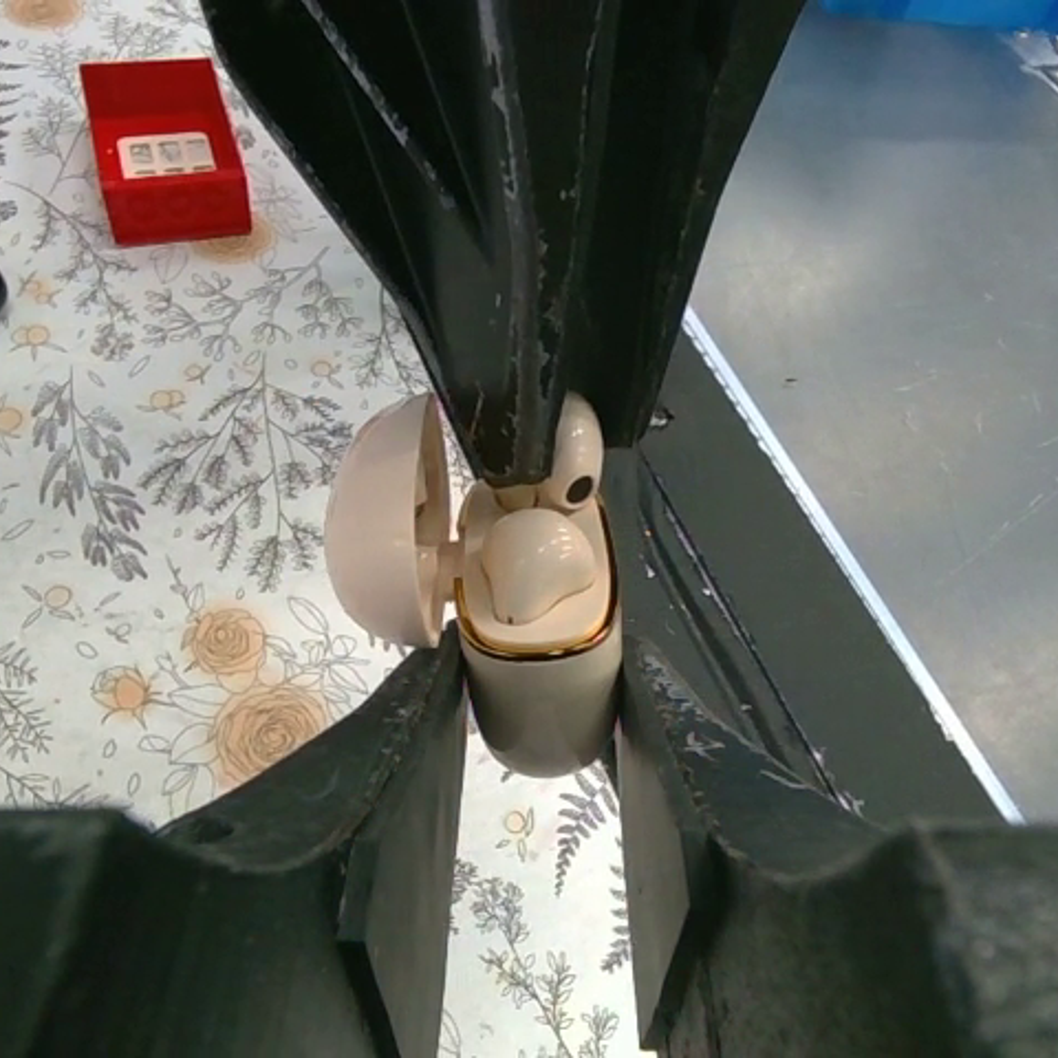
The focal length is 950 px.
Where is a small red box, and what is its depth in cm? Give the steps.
Pixel: (148, 98)
Edges: (97, 160), (231, 136)
Size in the image = √((231 - 97)² + (160 - 136)²) = 136 px
Physical size ≈ 6.5 cm
Depth = focal length · physical size / size in the image = 950 · 6.5 / 136 = 45.4 cm
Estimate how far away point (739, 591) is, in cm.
39.4
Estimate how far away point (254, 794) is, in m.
0.08
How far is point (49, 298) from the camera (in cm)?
42.3
